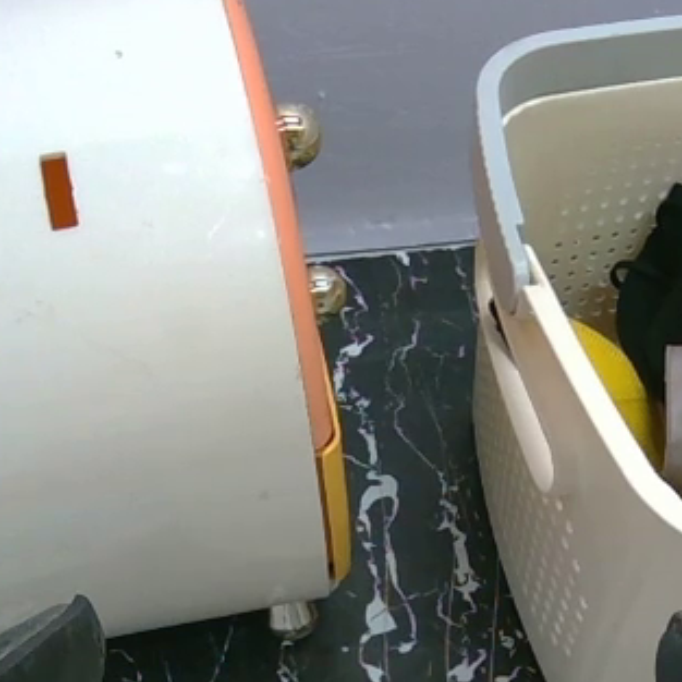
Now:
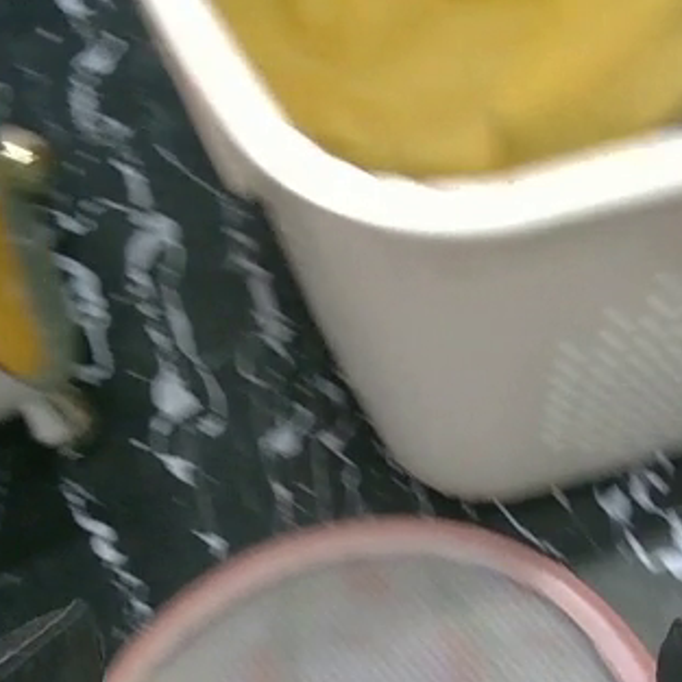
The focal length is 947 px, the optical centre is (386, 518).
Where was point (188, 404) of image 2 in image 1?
[390, 626]
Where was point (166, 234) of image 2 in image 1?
[392, 492]
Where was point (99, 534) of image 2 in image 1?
out of view
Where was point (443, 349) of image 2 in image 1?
hidden
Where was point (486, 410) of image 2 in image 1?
hidden
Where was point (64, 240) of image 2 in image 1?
hidden
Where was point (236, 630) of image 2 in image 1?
out of view
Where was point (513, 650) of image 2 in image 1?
out of view
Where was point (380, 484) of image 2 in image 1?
out of view
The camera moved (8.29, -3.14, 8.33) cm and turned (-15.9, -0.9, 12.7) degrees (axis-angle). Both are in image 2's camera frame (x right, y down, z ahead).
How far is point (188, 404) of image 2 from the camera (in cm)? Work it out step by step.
In image 1: (390, 626)
Lens distortion: small
Corrected for the turn = (390, 626) rotated by (15.9, 0.9, -12.7) degrees = (399, 358)
Shift in x = 399 - 188 = 211 px
Pixels from centre = 399 - 386 = 13 px
Depth = (focal length * move right - pixels from centre * move ahead) / shift = (947 * 8.29 - 13 * 8.33) / 211 = (7850.63 - 108.29) / 211 = 7742.34 / 211 = 36.7 cm
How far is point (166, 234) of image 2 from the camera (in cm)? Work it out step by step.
In image 1: (392, 492)
Lens distortion: small
Corrected for the turn = (392, 492) rotated by (15.9, 0.9, -12.7) degrees = (371, 220)
Shift in x = 371 - 166 = 205 px
Pixels from centre = 371 - 386 = -15 px
Depth = (focal length * move right - pixels from centre * move ahead) / shift = (947 * 8.29 - (-15) * 8.33) / 205 = (7850.63 - (-124.95)) / 205 = 7975.58 / 205 = 38.9 cm
